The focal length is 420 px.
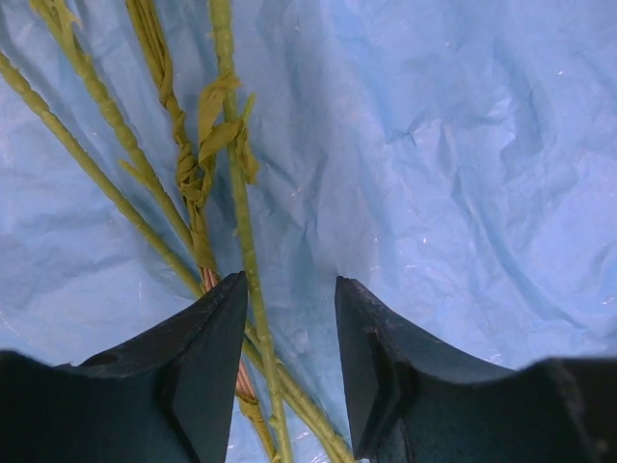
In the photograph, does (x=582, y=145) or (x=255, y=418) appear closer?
(x=582, y=145)

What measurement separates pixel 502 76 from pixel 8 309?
0.210 m

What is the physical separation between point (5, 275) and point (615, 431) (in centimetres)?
19.9

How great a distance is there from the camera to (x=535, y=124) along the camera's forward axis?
149 mm

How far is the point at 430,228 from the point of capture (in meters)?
0.158

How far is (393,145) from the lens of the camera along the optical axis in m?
0.152

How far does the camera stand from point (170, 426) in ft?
0.203

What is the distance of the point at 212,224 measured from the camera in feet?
0.524

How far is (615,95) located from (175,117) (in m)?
0.151

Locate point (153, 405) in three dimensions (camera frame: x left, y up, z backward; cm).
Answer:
(2.1, -2.3, -5.5)

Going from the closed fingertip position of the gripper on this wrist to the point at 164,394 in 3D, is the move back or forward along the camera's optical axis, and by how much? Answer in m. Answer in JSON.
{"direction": "back", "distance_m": 0.090}

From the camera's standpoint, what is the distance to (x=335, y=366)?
0.170 m

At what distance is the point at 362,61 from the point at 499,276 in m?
0.097

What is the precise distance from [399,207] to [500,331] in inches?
2.62

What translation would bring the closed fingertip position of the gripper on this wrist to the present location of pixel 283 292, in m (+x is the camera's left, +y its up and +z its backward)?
(0.003, -0.004, -0.013)

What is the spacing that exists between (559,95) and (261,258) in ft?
0.395

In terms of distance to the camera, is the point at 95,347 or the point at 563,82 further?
the point at 95,347

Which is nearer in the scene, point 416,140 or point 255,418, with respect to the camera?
point 416,140

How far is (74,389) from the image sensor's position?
1.58 inches

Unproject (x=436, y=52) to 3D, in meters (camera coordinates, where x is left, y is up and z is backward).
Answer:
(-0.045, 0.063, -0.148)

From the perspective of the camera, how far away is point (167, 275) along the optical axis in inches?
6.41

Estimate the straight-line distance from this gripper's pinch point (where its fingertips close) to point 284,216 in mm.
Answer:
27

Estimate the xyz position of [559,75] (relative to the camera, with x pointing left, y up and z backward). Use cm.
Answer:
(-8.7, 5.4, -14.5)

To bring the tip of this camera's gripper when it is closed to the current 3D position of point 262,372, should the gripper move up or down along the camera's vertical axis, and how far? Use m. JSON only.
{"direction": "down", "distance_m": 0.038}

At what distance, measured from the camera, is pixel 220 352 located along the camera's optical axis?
0.325 feet
